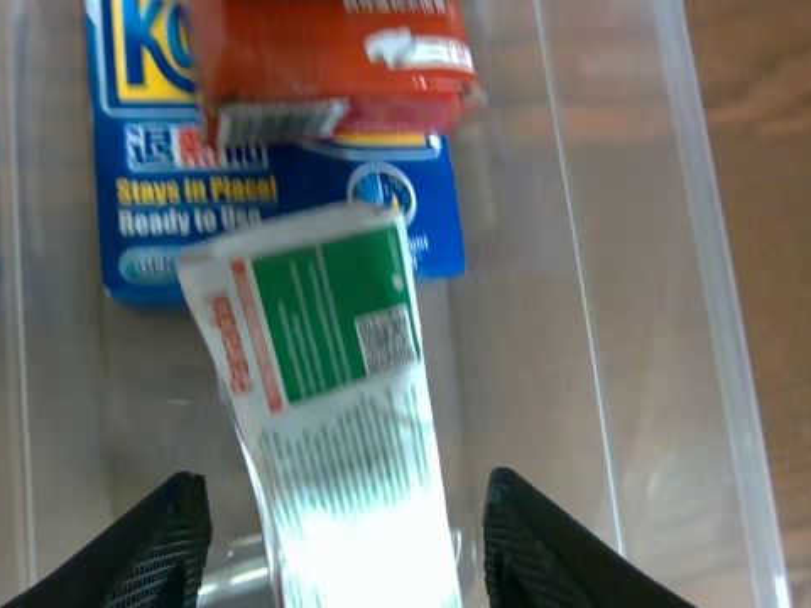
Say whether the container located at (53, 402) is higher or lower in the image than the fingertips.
higher
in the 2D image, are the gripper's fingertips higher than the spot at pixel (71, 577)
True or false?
true
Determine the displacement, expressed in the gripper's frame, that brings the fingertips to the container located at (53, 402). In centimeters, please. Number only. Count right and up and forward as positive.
[-8.1, -2.5, 6.1]
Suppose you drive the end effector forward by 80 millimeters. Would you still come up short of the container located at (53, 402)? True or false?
false
